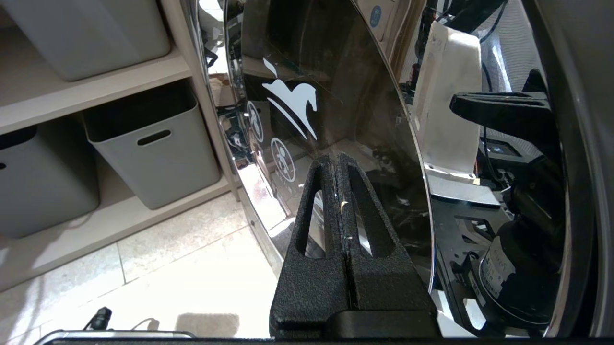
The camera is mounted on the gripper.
Input: Which has the larger distance to the camera, the point at (171, 220) or the point at (194, 280)? Return JSON.
Output: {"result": "point at (171, 220)"}
Input: What's farther from the viewpoint: the point at (99, 82) or the point at (268, 288)? Return JSON.
Output: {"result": "point at (268, 288)"}
Input: Give the depth of the point at (183, 182) relative to the camera. In cm, please. Return JSON.
Output: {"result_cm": 89.4}
Input: How far from the camera would you say the point at (47, 187) is, in cm? Return JSON.
Output: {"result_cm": 78.2}
Input: How far is the point at (146, 308) from me, looking through this camera, in cm? Return JSON.
Output: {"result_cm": 77.2}
Input: Between the point at (171, 220) and the point at (268, 288), what's the distance, in cm? Return JSON.
Output: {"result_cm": 38.2}
